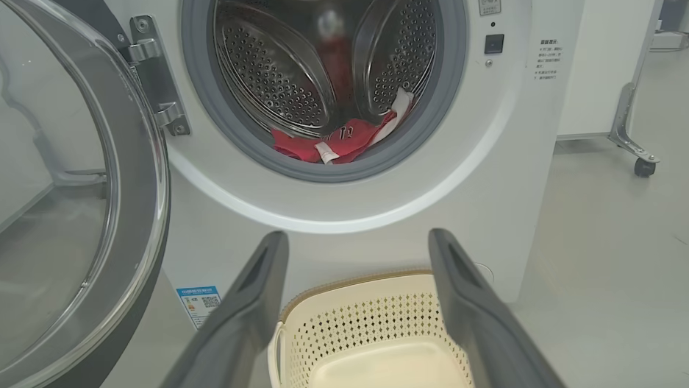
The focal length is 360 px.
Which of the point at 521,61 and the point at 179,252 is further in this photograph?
the point at 179,252

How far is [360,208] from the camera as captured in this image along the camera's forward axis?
46.3cm

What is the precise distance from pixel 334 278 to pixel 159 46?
1.165 feet

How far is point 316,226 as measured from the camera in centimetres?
46.8

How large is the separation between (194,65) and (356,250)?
29.7 centimetres

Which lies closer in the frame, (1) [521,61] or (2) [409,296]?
(1) [521,61]

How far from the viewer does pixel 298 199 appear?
1.515ft

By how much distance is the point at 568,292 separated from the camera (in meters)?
0.654

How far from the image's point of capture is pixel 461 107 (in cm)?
39.4

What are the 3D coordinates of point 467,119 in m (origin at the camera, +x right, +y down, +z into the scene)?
(0.138, -0.083, 0.399)

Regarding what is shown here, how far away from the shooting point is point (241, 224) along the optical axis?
1.534 ft

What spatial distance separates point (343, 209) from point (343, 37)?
21.0 cm

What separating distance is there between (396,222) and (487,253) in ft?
0.504

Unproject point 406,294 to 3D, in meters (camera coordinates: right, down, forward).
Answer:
(0.089, 0.145, 0.509)

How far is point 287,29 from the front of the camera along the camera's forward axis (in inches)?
16.57

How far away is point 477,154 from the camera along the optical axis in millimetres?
410

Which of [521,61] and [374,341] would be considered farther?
[374,341]

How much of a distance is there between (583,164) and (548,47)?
0.900 metres

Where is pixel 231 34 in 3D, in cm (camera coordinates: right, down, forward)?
(-13.0, -18.2, 41.2)

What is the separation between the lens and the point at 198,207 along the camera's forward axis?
453mm

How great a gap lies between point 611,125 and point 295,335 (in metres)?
1.100
